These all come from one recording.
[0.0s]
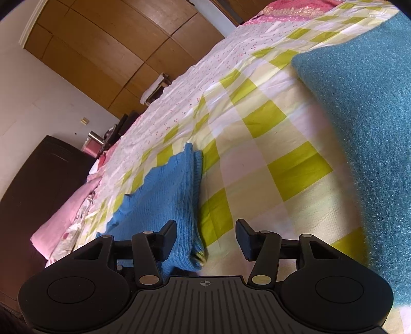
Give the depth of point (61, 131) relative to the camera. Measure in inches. About 60.7 in
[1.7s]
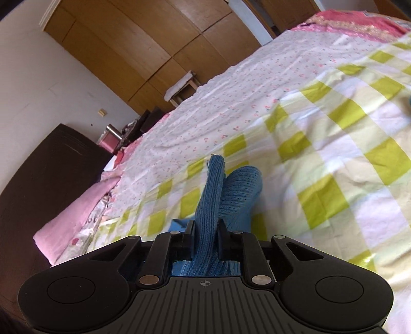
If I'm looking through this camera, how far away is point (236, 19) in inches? About 58.4 in
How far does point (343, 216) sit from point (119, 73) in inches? About 97.4 in
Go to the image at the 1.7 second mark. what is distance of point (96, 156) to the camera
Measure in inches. About 55.0 in
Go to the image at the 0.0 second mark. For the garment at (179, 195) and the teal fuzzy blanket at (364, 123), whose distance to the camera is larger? The garment
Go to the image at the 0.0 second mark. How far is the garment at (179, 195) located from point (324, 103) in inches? About 7.7 in
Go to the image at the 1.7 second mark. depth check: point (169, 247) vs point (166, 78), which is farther Point (166, 78)
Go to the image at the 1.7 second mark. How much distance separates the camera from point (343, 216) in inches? About 6.7 in
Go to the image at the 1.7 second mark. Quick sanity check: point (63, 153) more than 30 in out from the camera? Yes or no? Yes
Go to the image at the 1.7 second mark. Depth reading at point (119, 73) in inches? About 74.9 in
